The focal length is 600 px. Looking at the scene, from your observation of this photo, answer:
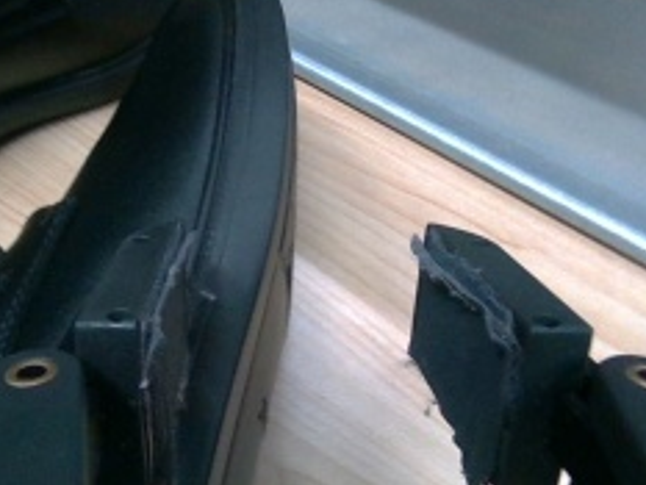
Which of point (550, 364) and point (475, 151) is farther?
point (475, 151)

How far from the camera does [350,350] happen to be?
21.2 centimetres

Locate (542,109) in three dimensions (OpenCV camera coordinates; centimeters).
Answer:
(10.1, -6.2, 29.7)

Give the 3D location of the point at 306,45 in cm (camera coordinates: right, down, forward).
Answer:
(-0.9, -10.0, 30.7)

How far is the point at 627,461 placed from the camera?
0.06 meters

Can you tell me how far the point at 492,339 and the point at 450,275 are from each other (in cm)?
1.5

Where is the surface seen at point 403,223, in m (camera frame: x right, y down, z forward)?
(0.031, -0.008, 0.249)

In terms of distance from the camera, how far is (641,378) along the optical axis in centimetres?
7.5

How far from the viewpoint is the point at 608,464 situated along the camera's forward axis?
0.07 m

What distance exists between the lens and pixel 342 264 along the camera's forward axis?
0.765ft

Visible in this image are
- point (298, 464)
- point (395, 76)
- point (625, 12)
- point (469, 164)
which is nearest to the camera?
point (298, 464)

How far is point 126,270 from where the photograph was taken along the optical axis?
8.2 centimetres

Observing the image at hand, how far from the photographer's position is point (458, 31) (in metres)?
0.33

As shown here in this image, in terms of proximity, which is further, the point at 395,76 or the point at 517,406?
the point at 395,76

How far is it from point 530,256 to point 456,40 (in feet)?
0.44

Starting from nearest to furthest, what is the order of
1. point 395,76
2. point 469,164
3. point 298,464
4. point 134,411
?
point 134,411 → point 298,464 → point 469,164 → point 395,76

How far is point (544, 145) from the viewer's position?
0.925ft

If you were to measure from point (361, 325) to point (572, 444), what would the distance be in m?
0.14

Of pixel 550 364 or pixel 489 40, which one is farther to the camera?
pixel 489 40

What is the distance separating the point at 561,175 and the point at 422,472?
14.5 cm

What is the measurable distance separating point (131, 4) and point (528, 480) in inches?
9.30

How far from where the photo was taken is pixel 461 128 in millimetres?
281

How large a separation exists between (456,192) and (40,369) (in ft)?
0.71
